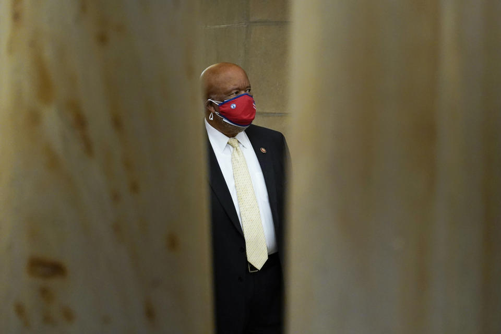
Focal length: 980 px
Query: Give me the depth of the shirt collar.
Result: 11.3 feet
